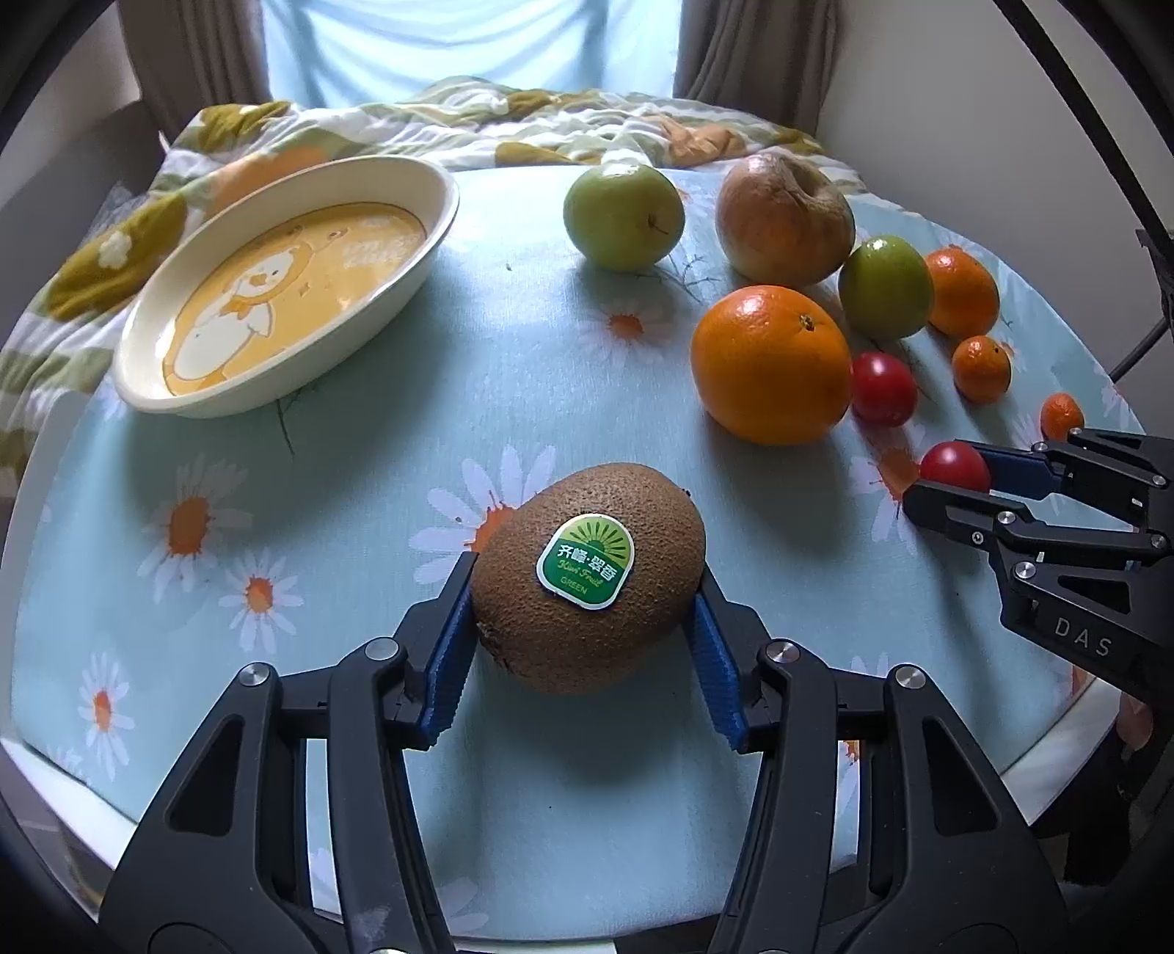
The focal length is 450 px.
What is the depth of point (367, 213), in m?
0.22
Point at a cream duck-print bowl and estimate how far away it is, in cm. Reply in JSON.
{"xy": [328, 249], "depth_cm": 20.5}
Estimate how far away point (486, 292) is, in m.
0.19
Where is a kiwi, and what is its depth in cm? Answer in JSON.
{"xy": [560, 647], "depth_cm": 8.7}
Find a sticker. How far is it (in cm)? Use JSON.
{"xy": [585, 564], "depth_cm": 9.1}
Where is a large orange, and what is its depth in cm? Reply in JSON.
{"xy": [772, 362], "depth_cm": 12.4}
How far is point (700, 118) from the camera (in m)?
0.87
